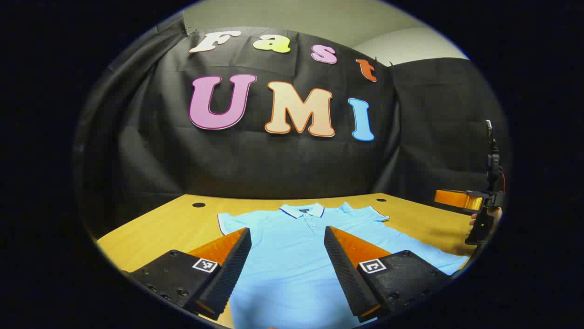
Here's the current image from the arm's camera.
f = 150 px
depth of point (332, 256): 10.7 centimeters
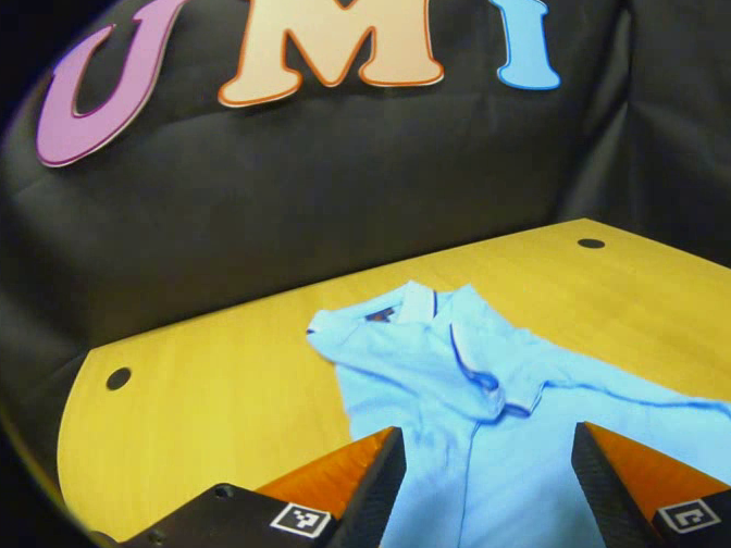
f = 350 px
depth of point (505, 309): 39.4 centimeters
